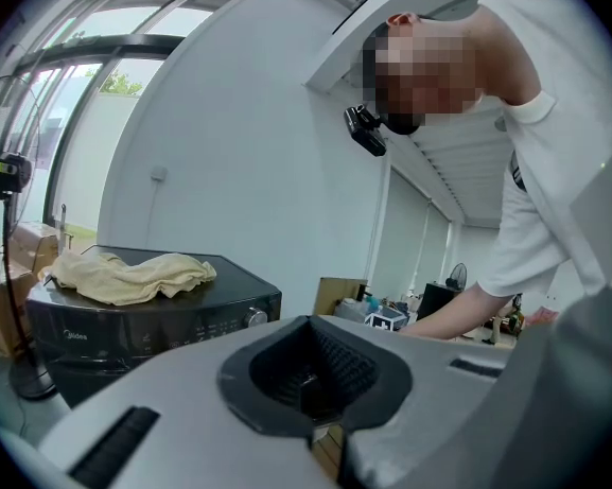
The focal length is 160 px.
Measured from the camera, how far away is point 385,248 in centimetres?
213.0

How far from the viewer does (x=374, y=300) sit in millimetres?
1570

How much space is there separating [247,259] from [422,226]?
312.9 cm

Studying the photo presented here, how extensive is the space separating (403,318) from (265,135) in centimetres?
187.4

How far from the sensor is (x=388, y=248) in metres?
2.17

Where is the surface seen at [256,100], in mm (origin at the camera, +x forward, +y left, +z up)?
(936, 386, 1107)

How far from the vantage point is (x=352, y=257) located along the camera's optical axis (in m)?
1.61

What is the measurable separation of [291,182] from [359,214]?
792mm

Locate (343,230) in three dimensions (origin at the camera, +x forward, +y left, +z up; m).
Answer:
(1.506, -0.357, 0.132)

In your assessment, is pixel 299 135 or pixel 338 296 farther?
pixel 338 296

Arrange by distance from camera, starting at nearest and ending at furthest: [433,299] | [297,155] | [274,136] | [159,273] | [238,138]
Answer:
[159,273] → [238,138] → [274,136] → [297,155] → [433,299]

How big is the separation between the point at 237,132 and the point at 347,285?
1638mm

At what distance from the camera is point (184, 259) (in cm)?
32.5

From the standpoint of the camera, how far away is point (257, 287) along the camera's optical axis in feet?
1.49

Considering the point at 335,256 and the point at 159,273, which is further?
the point at 335,256

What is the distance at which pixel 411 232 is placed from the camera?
8.064 feet

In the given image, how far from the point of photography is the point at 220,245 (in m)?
1.01
